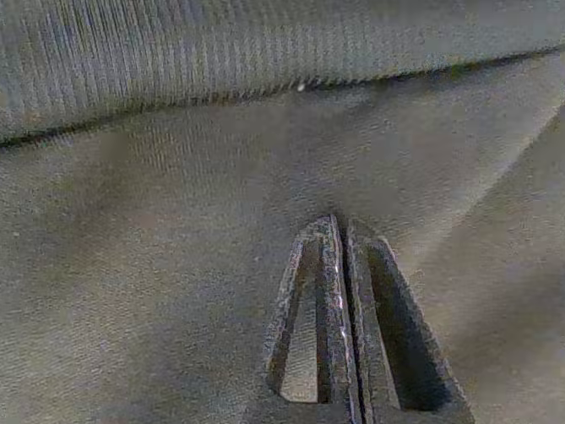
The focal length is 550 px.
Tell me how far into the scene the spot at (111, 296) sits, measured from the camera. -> Depth: 12.5cm.
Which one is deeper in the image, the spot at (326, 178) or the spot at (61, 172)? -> I think the spot at (326, 178).
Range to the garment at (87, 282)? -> That's 12.3cm.
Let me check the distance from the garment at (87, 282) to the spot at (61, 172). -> About 2.5cm, straight-line.
